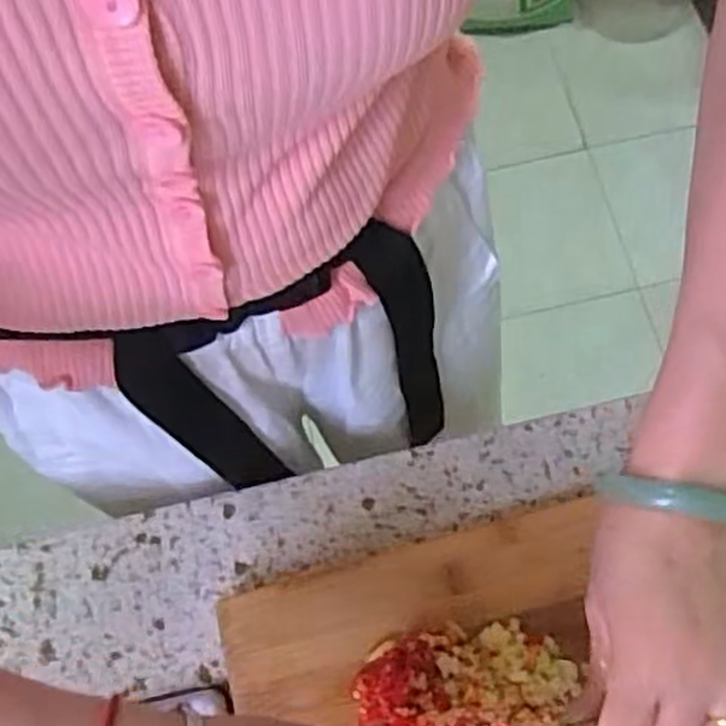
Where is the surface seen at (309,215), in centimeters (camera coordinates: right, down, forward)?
(-1.8, -5.5, 33.8)

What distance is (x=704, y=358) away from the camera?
1.071ft

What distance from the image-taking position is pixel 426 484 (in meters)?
0.493

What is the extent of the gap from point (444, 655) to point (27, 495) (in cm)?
110.5

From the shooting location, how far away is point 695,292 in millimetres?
335

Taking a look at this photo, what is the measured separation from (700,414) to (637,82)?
142.0 centimetres

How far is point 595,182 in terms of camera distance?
1.496m

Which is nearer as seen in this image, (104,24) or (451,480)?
(104,24)

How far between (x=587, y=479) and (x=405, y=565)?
0.400 ft

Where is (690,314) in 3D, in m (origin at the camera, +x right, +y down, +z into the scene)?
(0.137, -0.019, 0.335)

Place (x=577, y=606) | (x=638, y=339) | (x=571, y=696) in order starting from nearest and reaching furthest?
(x=571, y=696), (x=577, y=606), (x=638, y=339)

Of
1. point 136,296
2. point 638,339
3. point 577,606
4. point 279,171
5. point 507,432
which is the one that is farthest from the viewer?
point 638,339

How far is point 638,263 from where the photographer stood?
1428 millimetres

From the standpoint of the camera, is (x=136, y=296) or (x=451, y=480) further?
(x=451, y=480)

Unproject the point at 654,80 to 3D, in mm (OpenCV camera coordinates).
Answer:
(555, -519, 1583)

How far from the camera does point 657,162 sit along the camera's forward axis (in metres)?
1.479

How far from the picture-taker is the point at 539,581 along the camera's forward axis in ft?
1.511

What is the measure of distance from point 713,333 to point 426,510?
21.7cm

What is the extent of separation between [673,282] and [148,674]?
1156mm

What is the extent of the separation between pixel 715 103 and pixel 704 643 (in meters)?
0.211

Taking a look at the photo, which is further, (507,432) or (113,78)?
(507,432)

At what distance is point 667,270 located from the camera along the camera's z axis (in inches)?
55.07

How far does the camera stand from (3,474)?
4.557 feet
